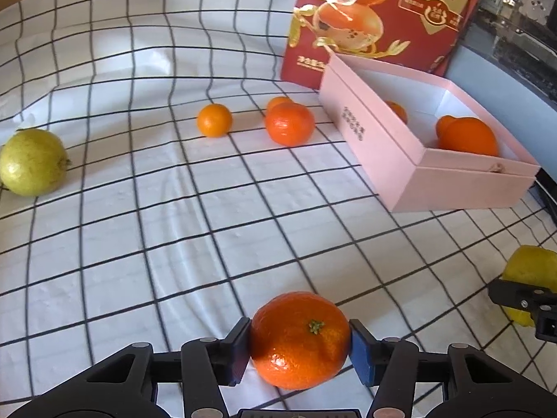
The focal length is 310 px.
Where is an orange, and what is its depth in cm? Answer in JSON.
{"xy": [300, 333], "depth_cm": 12.1}
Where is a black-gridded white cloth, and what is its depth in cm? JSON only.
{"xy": [169, 233], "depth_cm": 19.9}
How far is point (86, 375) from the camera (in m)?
0.07
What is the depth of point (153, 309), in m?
0.17
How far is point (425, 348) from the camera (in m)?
0.18
